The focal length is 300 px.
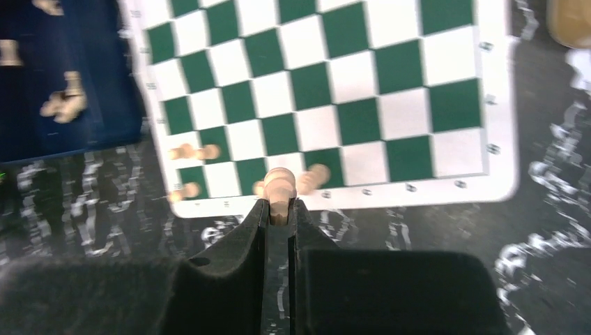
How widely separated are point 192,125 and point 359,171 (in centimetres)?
17.7

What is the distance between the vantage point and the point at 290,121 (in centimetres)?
27.7

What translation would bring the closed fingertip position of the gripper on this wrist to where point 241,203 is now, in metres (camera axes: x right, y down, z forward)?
(-0.049, 0.017, 0.166)

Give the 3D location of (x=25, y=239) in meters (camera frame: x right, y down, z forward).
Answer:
(-0.424, 0.107, 0.468)

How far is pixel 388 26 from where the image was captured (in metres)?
0.233

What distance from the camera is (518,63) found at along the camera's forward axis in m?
0.212

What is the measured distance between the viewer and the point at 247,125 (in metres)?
0.293

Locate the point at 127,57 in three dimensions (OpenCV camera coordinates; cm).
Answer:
(-18.1, -12.2, 32.3)

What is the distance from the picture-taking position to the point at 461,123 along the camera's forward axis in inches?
9.11

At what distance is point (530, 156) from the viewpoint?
0.222 meters

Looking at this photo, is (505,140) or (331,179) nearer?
(505,140)

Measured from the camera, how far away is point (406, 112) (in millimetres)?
243

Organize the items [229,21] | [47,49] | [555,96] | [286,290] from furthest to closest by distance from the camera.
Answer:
1. [47,49]
2. [286,290]
3. [229,21]
4. [555,96]

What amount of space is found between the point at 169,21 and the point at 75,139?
203 mm

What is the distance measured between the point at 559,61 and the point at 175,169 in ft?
1.139

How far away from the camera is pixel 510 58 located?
0.697 ft

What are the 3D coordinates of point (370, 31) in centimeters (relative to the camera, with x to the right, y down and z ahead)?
(5.9, -11.0, 23.8)

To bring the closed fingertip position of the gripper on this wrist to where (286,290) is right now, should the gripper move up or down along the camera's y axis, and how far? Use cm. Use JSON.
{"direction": "down", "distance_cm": 11.1}

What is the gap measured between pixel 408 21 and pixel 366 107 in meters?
0.071

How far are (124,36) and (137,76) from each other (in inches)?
1.70

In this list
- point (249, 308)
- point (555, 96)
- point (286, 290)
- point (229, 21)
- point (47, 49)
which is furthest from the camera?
point (47, 49)

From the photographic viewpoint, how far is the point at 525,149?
0.222m

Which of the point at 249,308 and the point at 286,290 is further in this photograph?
the point at 286,290

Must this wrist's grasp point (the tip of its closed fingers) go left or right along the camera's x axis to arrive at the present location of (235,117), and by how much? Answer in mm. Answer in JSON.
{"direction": "left", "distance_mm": 52}

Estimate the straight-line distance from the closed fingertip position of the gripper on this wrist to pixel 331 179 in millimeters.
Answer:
134

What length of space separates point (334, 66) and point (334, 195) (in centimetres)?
11.3

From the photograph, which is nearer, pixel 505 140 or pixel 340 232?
pixel 505 140
